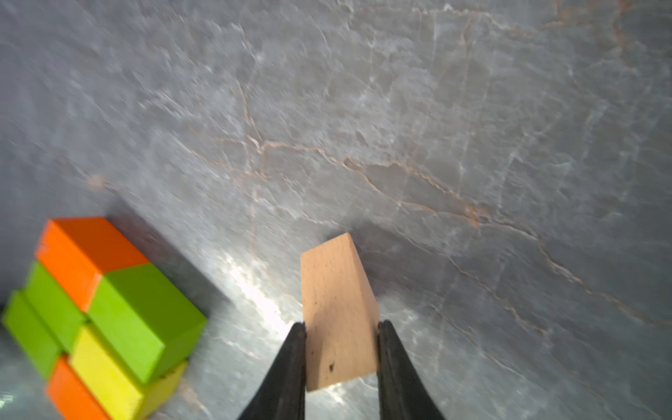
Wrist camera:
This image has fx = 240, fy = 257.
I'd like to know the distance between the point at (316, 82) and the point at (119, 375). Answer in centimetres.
Approx. 19.6 centimetres
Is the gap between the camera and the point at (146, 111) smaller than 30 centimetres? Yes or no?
Yes
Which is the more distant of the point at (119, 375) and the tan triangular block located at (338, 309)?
The point at (119, 375)
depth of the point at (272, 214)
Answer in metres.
Approx. 0.145 metres
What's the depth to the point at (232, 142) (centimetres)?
Approx. 15.2 centimetres
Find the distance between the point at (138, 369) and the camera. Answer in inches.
Approx. 5.2 inches
